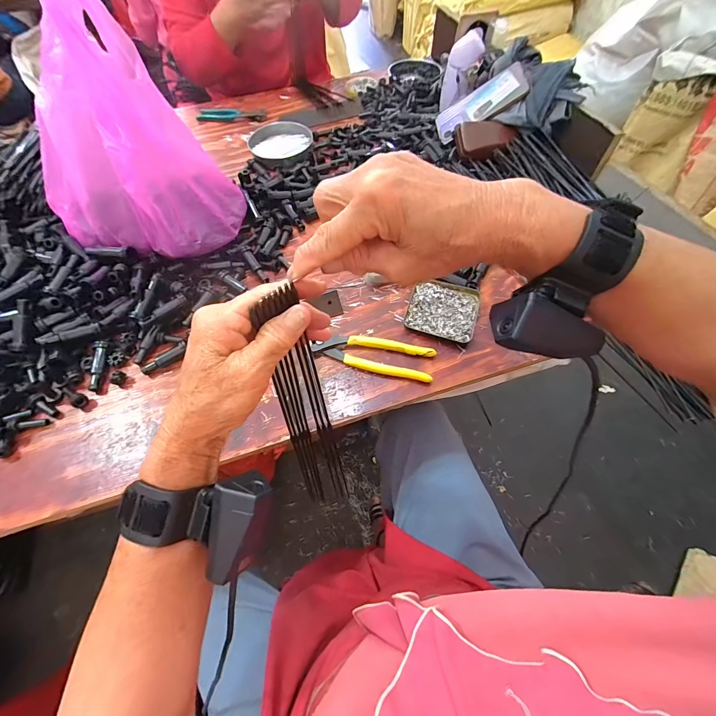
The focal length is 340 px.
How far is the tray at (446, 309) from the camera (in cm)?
48.5
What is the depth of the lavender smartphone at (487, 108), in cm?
62.6
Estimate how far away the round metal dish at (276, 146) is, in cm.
66.5
